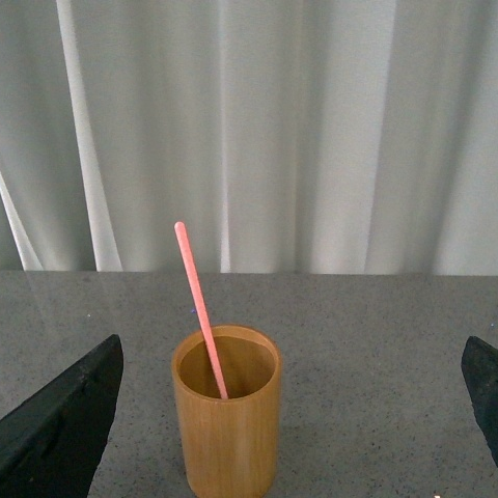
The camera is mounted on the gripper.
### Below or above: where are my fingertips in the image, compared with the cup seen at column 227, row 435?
above

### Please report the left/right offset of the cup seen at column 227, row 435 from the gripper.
left: 2.4 cm

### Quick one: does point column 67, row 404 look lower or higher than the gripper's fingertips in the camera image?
lower

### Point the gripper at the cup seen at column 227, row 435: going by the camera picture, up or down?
down

